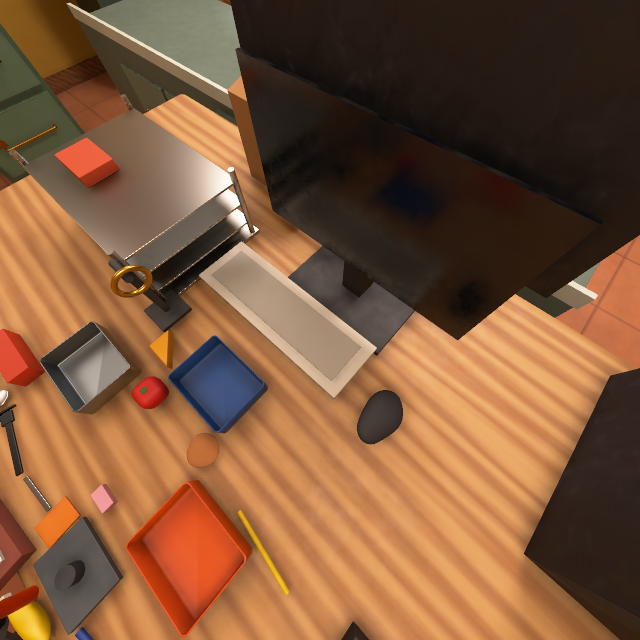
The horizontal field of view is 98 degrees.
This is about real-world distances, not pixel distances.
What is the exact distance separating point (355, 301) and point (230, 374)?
0.36 meters

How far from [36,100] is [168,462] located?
8.720 feet

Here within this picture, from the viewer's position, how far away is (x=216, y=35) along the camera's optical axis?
1.57 meters

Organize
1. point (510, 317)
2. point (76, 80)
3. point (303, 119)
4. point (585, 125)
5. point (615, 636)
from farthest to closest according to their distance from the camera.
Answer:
1. point (76, 80)
2. point (510, 317)
3. point (615, 636)
4. point (303, 119)
5. point (585, 125)

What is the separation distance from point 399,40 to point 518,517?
0.79 metres

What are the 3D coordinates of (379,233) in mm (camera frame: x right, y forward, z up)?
(106, 492, 154)

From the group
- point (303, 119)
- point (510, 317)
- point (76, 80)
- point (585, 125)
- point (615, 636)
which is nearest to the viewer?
point (585, 125)

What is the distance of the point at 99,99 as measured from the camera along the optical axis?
8.245 feet

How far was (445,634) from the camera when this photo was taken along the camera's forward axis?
0.47 metres

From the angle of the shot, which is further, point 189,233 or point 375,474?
point 189,233

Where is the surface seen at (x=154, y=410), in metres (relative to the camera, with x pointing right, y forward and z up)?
(-0.383, 0.639, -0.210)

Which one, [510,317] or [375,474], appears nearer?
[375,474]

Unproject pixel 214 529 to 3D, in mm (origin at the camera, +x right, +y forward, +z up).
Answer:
(-206, 539, -410)

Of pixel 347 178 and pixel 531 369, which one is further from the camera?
pixel 531 369

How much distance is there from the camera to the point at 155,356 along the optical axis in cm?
69.4

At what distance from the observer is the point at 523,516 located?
0.54 metres

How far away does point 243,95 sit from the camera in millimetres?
712

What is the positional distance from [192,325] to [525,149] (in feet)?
2.40

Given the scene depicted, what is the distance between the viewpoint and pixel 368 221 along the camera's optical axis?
0.49 meters

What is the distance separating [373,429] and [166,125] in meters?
1.34

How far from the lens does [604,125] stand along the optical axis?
0.802 ft

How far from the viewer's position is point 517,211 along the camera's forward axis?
30.8 centimetres

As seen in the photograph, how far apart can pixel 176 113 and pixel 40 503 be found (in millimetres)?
1344
